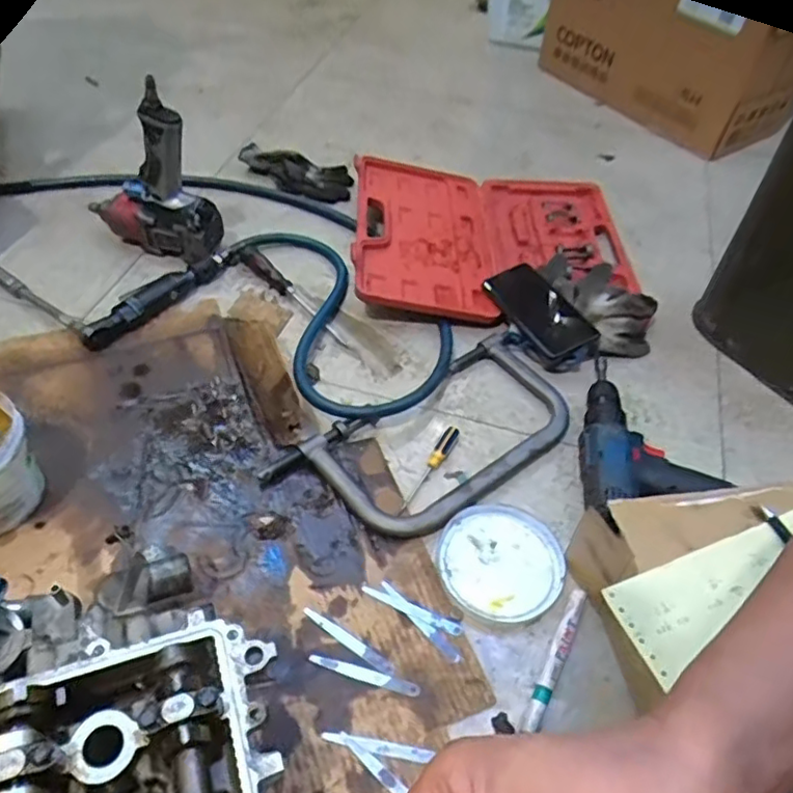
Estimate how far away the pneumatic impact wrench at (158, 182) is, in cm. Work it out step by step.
Edges: (149, 75), (191, 264)
True size across the line of sight ≈ 25.8 cm
Size in pixels = √((191 - 149)² + (264 - 75)²) = 194 px
Focal length ≈ 650 px
Distance = focal length · true size / size in pixels = 650 · 25.8 / 194 = 86.4 cm
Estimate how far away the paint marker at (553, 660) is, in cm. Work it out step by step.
Edges: (583, 589), (527, 733)
True size across the line of sight ≈ 13.7 cm
Size in pixels = √((583 - 527)² + (733 - 589)²) = 155 px
Distance = focal length · true size / size in pixels = 650 · 13.7 / 155 = 57.5 cm
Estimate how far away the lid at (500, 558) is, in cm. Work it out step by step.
Edges: (435, 563), (565, 563)
True size across the line of sight ≈ 12.8 cm
Size in pixels = 565 - 435 = 130 px
Distance = focal length · true size / size in pixels = 650 · 12.8 / 130 = 64.0 cm
